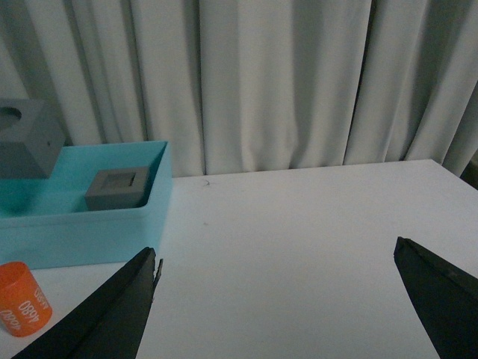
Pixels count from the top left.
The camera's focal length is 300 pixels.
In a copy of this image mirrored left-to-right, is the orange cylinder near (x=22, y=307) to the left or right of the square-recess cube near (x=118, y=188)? right
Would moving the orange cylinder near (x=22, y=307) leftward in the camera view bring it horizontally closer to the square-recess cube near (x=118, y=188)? no
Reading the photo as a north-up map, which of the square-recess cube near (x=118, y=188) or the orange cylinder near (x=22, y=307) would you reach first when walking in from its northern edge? the square-recess cube
